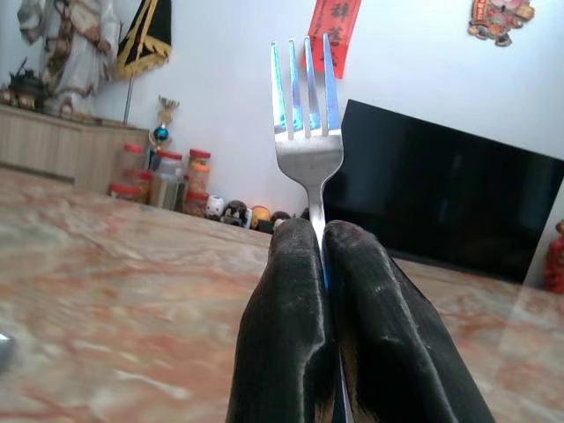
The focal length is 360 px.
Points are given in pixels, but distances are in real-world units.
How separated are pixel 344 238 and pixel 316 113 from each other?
0.222 ft

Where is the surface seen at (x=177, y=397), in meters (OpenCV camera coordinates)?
(-0.094, 0.169, 0.323)

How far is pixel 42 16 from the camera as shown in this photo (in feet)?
4.275

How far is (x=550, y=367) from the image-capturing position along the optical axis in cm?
57.6

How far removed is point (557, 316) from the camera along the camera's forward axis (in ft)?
2.900

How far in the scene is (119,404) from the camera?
0.300m

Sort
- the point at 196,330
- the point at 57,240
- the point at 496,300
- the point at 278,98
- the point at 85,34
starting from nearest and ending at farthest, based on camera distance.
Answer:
the point at 278,98 < the point at 196,330 < the point at 57,240 < the point at 496,300 < the point at 85,34

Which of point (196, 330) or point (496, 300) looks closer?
point (196, 330)

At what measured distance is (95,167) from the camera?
1.176 meters

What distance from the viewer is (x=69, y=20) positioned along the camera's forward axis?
4.198ft

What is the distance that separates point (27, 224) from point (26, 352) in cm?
38.7

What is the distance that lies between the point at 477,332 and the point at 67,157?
3.742 feet

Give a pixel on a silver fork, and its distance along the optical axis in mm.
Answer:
[308, 157], 123 mm

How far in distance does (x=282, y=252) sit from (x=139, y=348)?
1.186 ft

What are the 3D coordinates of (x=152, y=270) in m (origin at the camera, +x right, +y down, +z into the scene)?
(-0.207, 0.095, 0.573)

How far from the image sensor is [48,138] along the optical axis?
1.039m

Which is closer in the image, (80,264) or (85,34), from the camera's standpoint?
(80,264)

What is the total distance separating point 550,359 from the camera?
0.605 m
